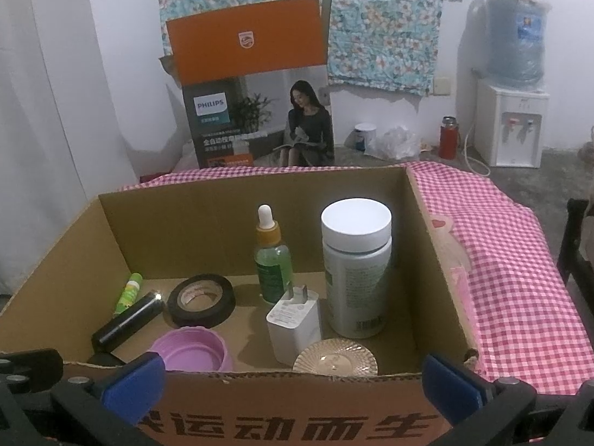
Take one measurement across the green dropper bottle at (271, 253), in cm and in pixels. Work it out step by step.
True size ≈ 3.0 cm
Opposite edges: (254, 256), (289, 251)
Size in pixels = sqrt((289 - 254)^2 + (256 - 251)^2) = 35 px
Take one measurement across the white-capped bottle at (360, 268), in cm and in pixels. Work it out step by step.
True size ≈ 4.7 cm
Opposite edges: (324, 268), (390, 268)
Size in pixels = 390 - 324 = 66 px
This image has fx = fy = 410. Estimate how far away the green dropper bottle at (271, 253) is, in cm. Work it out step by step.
Depth = focal length * true size / size in pixels = 410 * 3.0 / 35 = 35.1 cm
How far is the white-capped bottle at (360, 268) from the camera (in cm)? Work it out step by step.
Depth = focal length * true size / size in pixels = 410 * 4.7 / 66 = 29.2 cm
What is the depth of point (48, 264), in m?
0.281
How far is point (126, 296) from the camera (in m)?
0.375
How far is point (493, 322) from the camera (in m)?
0.318
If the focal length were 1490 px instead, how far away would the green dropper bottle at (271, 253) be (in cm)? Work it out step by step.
Depth = focal length * true size / size in pixels = 1490 * 3.0 / 35 = 127.7 cm
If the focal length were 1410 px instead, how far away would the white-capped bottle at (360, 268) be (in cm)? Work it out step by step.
Depth = focal length * true size / size in pixels = 1410 * 4.7 / 66 = 100.4 cm
